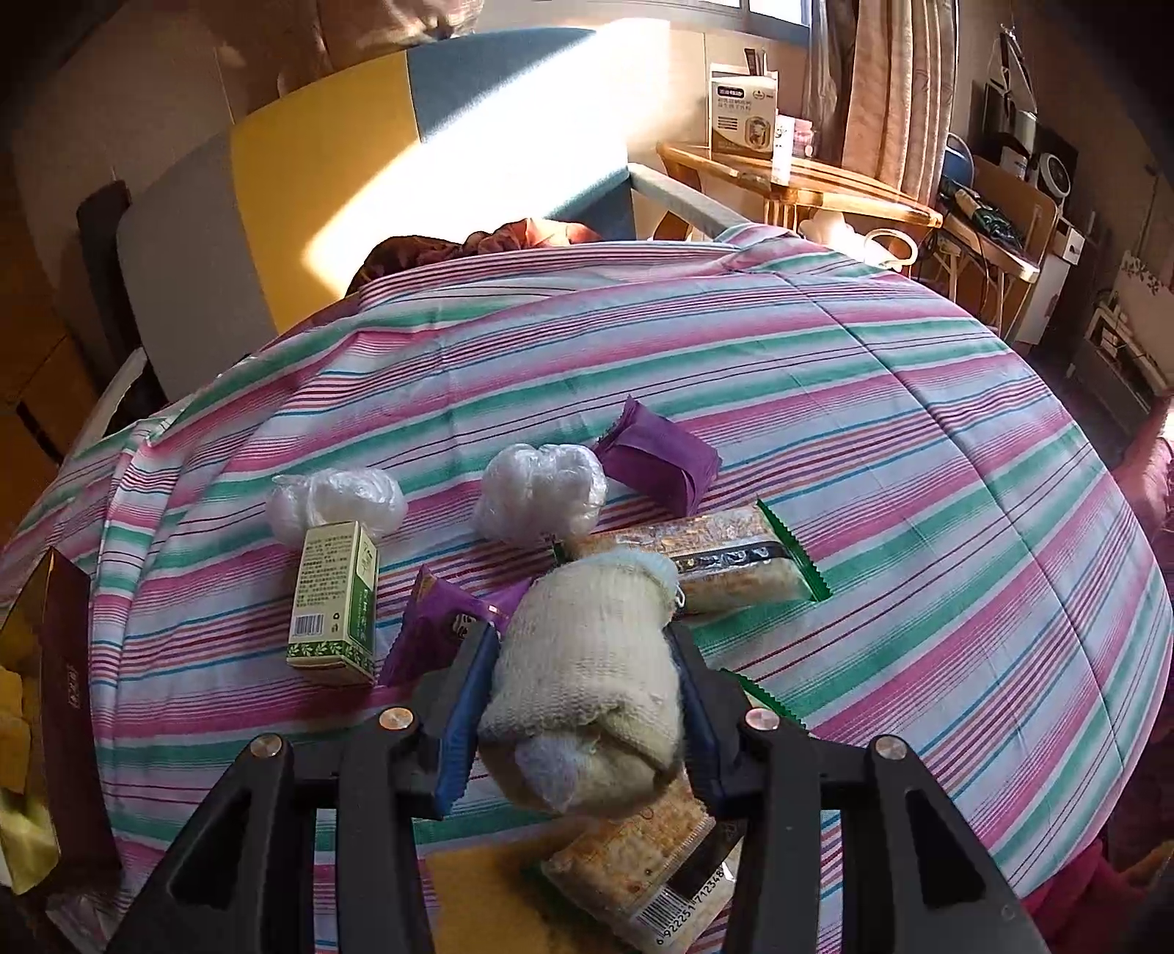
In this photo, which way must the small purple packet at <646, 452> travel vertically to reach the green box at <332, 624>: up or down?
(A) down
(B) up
A
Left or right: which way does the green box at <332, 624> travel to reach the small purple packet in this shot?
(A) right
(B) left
A
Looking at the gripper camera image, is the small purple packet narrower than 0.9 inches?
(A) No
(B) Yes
A
